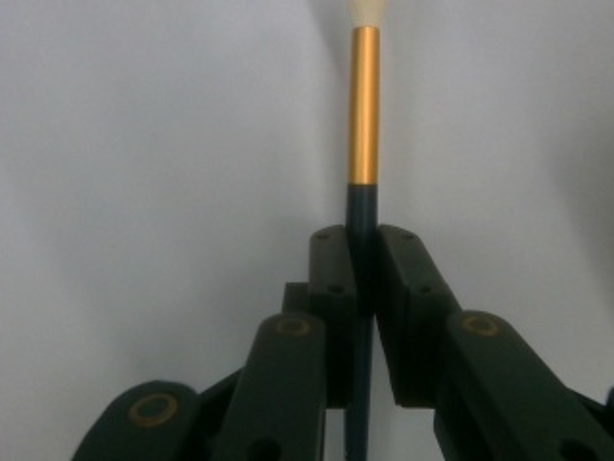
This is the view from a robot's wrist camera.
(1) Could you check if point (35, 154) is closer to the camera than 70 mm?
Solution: nope
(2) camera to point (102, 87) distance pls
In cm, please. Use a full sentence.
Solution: Point (102, 87) is at a depth of 11.8 cm.
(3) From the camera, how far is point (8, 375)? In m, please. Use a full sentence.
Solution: Relative to the camera, point (8, 375) sits at a depth of 0.129 m.
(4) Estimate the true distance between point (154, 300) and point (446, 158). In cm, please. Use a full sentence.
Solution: Point (446, 158) lies at a distance from point (154, 300) of about 9.4 cm.
